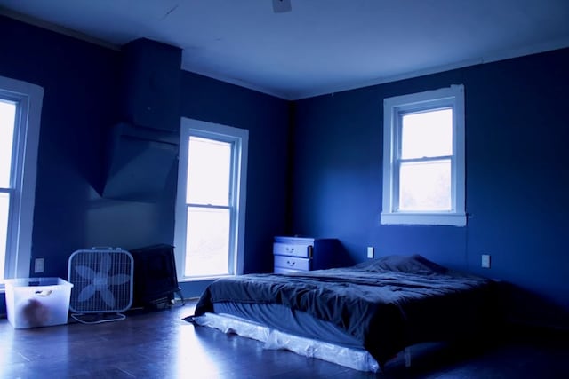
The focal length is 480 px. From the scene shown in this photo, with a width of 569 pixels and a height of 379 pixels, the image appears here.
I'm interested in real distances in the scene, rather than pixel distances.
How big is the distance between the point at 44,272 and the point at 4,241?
15.8 inches

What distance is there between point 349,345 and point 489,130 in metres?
2.70

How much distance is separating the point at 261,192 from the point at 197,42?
206 cm

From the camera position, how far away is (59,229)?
422 centimetres

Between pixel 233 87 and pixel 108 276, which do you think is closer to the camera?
pixel 108 276

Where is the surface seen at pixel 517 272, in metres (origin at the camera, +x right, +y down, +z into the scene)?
(2.10, 0.75, 4.34)

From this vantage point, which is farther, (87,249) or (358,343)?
(87,249)

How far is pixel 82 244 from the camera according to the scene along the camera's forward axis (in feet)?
14.3

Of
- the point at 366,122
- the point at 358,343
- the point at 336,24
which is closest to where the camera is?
the point at 358,343

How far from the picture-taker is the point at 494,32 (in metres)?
4.06

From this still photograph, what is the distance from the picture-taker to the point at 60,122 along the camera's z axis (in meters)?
4.25

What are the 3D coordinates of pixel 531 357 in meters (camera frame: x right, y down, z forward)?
(1.67, 1.14, 3.27)

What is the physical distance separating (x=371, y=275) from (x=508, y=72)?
7.55 feet

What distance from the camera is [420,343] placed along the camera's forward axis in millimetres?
3158

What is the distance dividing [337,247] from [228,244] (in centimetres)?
128

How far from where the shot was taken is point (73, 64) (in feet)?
14.2

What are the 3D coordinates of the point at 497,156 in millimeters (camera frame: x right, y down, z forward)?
(2004, -310, 4539)

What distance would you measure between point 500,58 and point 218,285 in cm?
334

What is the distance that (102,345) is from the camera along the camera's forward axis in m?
3.23

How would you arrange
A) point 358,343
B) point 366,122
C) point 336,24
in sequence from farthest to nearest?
point 366,122, point 336,24, point 358,343

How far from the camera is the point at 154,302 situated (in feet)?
14.6

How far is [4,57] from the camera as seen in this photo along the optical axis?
155 inches

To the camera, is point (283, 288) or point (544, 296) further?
point (544, 296)
